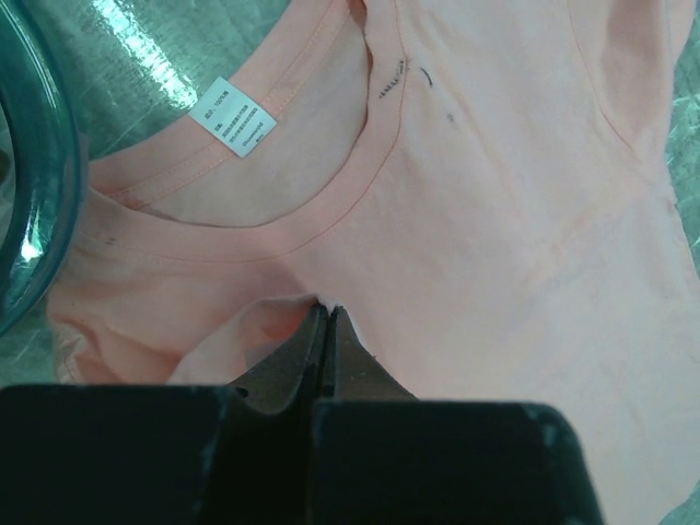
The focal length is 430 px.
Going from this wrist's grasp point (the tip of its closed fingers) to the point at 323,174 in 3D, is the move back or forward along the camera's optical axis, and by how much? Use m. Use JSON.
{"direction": "forward", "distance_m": 0.091}

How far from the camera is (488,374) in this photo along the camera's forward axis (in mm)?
332

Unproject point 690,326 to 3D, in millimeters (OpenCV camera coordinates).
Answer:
(342, 61, 422)

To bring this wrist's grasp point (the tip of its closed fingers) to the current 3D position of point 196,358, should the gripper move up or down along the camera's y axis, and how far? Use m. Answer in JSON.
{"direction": "down", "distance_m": 0.034}

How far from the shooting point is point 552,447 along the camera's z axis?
0.031m

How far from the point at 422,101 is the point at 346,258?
103 millimetres

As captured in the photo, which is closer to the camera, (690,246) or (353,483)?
(353,483)

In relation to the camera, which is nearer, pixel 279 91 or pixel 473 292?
pixel 279 91

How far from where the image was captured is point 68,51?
182 millimetres

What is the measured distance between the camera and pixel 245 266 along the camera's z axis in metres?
0.237

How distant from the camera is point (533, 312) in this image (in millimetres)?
332

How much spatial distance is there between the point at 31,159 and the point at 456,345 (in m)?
0.270

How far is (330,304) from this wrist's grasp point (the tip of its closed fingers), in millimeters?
107

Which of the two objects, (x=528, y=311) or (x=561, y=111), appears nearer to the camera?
(x=561, y=111)

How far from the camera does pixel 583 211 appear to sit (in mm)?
323

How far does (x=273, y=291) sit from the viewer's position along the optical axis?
247 millimetres

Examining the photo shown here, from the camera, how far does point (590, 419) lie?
0.402 metres

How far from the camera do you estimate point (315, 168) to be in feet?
0.778

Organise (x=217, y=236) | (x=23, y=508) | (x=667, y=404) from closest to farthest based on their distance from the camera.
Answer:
(x=23, y=508)
(x=217, y=236)
(x=667, y=404)

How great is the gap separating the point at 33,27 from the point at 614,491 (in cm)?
59.1

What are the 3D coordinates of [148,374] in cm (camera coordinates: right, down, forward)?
(-11.0, 6.0, 23.3)

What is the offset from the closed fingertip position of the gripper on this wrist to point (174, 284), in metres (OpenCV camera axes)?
(-0.086, -0.007, 0.076)

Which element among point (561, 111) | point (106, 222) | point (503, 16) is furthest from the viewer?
point (561, 111)

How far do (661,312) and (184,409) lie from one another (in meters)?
0.478

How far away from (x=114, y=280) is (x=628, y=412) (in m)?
0.472

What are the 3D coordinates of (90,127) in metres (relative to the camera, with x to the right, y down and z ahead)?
(-0.117, -0.063, 0.192)

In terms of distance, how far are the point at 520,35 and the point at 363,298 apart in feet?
0.620
